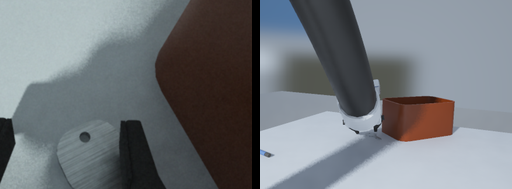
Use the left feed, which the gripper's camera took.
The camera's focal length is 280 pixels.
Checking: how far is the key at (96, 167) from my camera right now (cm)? Its depth is about 9.6 centimetres.
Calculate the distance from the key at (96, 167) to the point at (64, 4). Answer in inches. ~3.0 inches
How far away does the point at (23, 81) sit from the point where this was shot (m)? Close to 0.107 metres.
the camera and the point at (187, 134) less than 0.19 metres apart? yes
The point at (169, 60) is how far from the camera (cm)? 10.9 centimetres.
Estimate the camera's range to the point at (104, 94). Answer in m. Depth: 0.113 metres.
